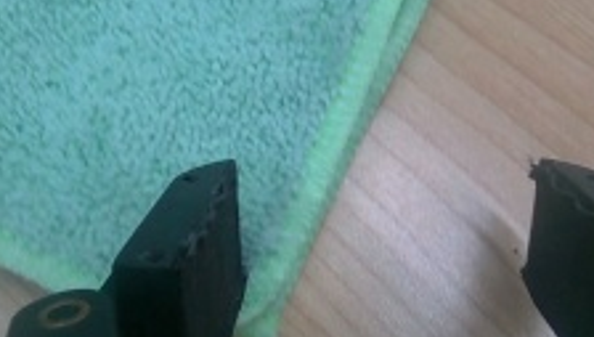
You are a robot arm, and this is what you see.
range to the point at (502, 256) (centimetres): 11.4
range to the towel at pixel (80, 22) (centimetres): 12.1
range to the point at (139, 67) (centimetres): 11.5
